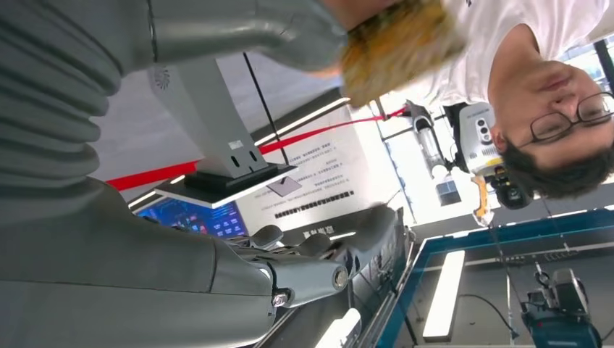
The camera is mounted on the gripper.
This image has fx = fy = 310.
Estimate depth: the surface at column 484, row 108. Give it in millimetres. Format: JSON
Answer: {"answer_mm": 1557}
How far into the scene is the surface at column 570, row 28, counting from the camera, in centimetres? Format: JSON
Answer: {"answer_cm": 61}
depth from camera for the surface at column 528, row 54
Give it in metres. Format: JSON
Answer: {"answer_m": 0.58}
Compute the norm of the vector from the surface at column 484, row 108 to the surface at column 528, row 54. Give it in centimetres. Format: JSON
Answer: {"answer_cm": 109}
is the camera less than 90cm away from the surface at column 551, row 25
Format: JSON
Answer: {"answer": true}
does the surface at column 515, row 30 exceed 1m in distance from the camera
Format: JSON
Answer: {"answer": false}
